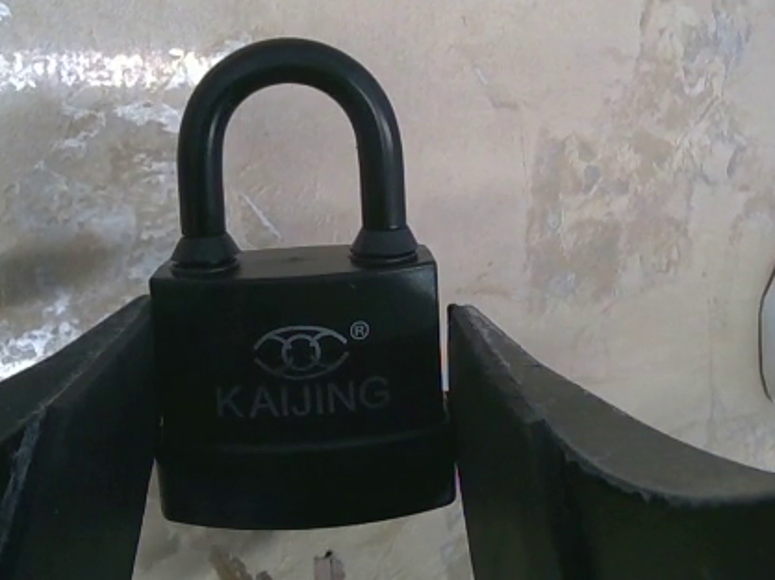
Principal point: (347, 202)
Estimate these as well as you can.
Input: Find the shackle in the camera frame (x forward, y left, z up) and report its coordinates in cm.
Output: 13.1, 1.3, 2.5
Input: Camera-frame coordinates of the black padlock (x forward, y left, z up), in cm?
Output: 12.7, 0.8, -2.7
